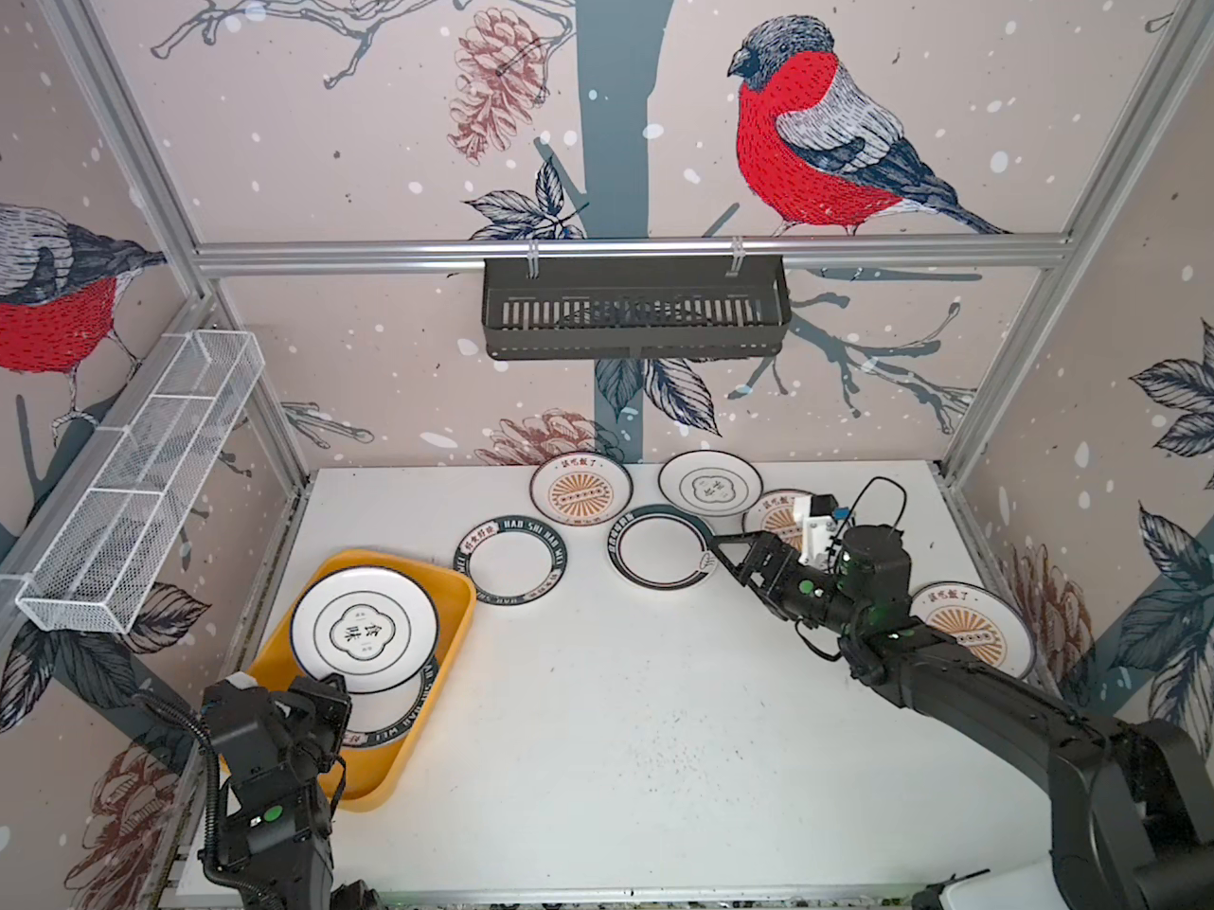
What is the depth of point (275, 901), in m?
0.515
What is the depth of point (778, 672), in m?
0.957
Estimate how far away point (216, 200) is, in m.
0.906
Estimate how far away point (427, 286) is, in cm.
100.8
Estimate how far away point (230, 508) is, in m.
1.075
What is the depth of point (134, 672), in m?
0.850
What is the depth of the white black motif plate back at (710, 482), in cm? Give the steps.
Edges: (654, 482), (767, 482)
Physical size ≈ 19.4 cm
Size in pixels = 767 - 654 = 113 px
Focal length ≈ 690 px
Distance = focal length * physical size / size in pixels = 690 * 19.4 / 113 = 118.5 cm
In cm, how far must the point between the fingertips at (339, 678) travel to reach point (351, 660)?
2.9
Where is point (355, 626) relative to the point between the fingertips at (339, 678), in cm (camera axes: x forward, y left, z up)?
4.2, -0.5, 5.7
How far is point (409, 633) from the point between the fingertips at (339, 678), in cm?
10.2
